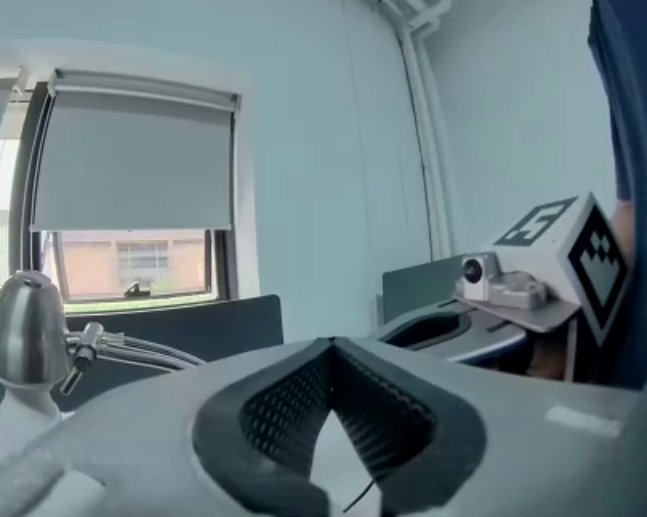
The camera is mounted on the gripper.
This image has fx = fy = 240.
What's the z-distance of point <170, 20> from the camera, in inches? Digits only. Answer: 20.2
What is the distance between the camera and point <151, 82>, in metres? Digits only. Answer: 0.634
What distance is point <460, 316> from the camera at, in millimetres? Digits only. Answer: 138
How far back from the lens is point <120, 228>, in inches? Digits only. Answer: 26.0
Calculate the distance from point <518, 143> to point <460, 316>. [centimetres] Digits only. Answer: 157.7
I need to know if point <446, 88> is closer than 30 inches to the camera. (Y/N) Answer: N
